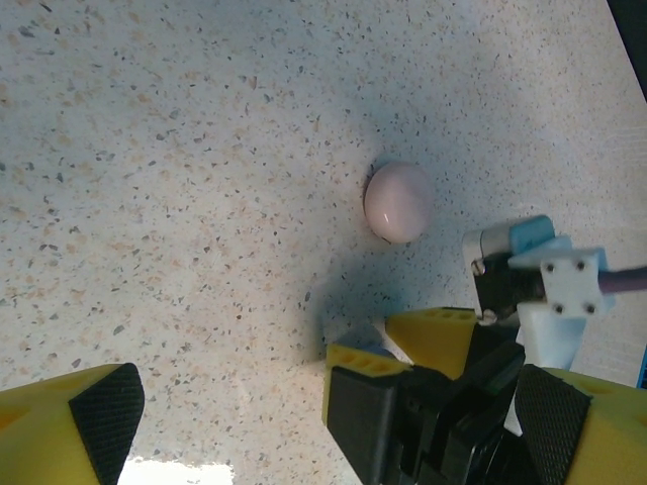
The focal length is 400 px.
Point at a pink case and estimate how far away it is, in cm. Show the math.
Position in the image: (397, 201)
Edge pixels: (398, 161), (398, 243)
Apparent size = 243 - 161 = 82 px
Real size ≈ 4.8 cm
Distance = focal length * real size / apparent size = 400 * 4.8 / 82 = 23.4 cm
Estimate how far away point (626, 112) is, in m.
0.486
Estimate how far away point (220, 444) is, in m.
0.196
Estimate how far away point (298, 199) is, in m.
0.209
